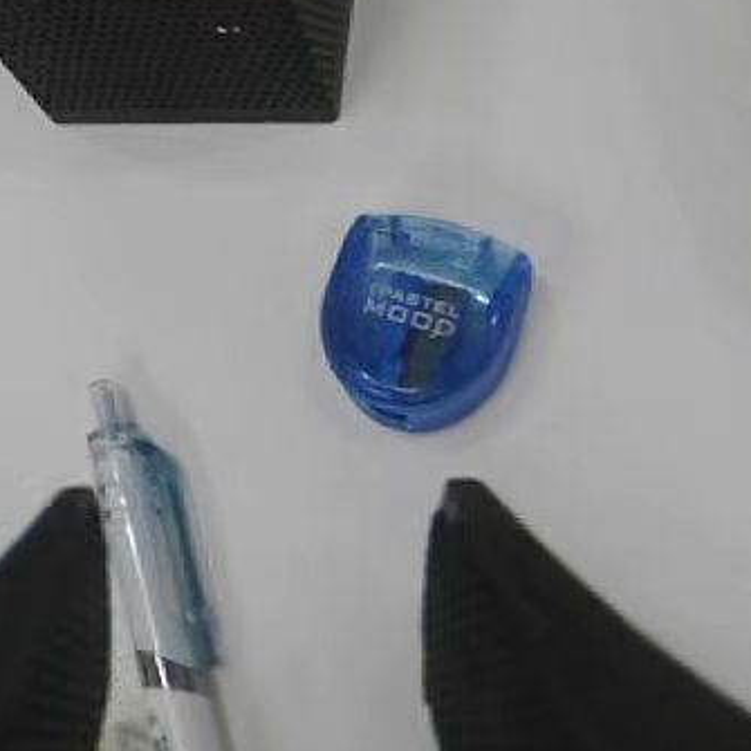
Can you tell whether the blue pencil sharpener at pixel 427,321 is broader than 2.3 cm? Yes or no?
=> yes
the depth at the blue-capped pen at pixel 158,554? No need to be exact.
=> approx. 21 cm
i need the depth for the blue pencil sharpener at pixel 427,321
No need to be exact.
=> approx. 21 cm
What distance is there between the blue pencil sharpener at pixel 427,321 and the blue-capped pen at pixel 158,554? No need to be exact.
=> approx. 7 cm
